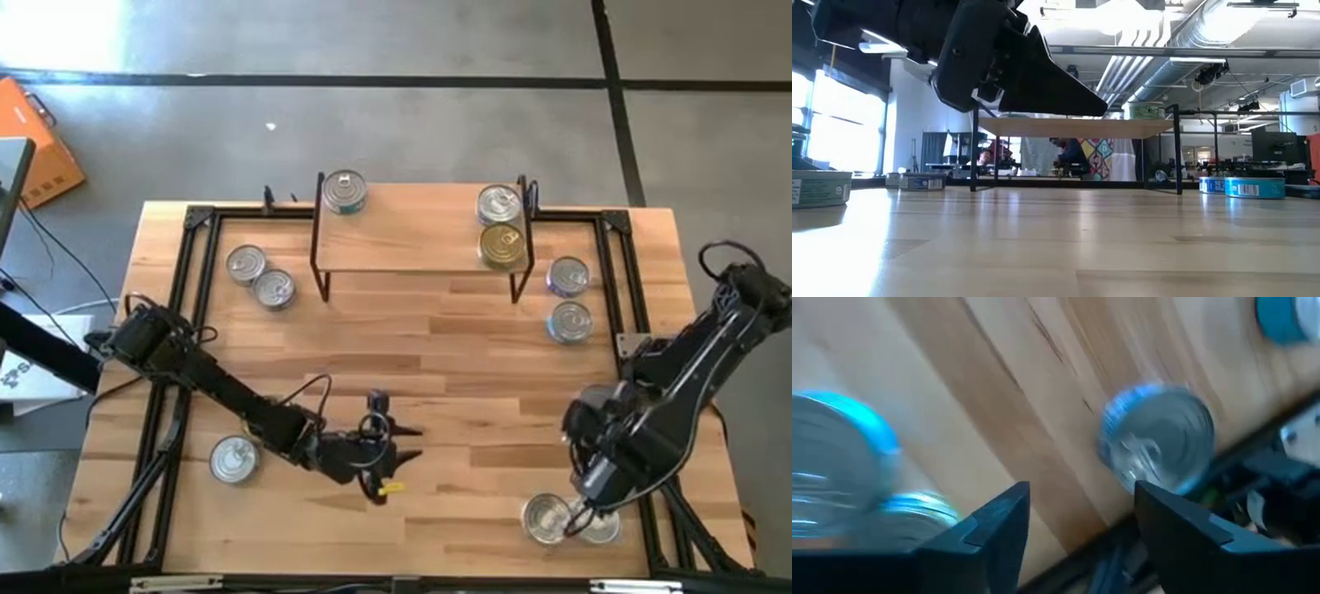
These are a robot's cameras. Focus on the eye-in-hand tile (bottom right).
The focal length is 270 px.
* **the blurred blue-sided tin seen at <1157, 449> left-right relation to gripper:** right
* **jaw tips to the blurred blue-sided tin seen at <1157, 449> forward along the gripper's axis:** 8.9 cm
